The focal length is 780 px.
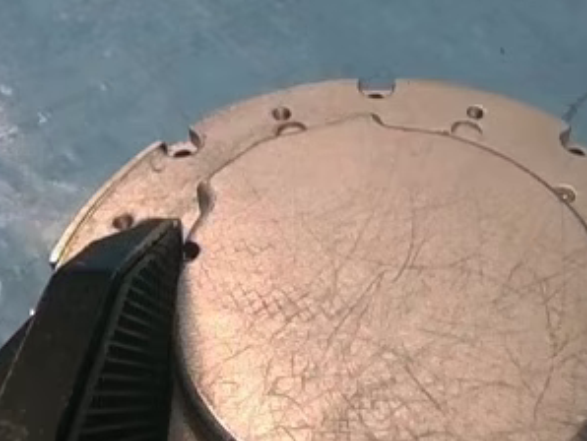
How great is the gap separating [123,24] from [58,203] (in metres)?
0.06

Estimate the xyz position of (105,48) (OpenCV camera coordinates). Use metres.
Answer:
(-0.049, -0.045, 0.201)

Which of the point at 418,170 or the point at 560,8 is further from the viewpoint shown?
the point at 560,8

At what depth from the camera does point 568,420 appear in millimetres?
87

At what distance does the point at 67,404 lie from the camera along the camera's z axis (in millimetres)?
68

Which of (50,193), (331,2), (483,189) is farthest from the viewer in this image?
(331,2)

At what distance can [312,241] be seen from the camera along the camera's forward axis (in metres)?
0.10

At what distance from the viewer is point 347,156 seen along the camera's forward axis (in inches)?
4.45

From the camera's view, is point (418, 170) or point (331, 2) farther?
point (331, 2)

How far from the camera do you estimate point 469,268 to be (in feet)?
0.33

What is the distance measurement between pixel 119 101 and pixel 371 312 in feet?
0.37

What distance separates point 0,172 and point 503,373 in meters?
0.13

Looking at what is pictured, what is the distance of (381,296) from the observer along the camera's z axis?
0.321ft

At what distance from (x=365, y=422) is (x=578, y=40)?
0.14 meters

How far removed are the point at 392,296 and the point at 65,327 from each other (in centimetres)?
4.0

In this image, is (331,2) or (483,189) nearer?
(483,189)

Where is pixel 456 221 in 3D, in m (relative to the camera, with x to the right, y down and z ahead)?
(0.022, 0.000, 0.105)

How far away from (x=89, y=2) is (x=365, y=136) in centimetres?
12.8

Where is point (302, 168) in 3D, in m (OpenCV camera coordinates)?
(0.001, -0.008, 0.112)

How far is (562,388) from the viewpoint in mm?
90

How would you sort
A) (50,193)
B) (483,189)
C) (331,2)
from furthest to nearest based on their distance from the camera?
(331,2)
(50,193)
(483,189)

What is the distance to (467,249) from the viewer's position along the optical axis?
0.10 m

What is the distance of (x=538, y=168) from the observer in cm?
11.9
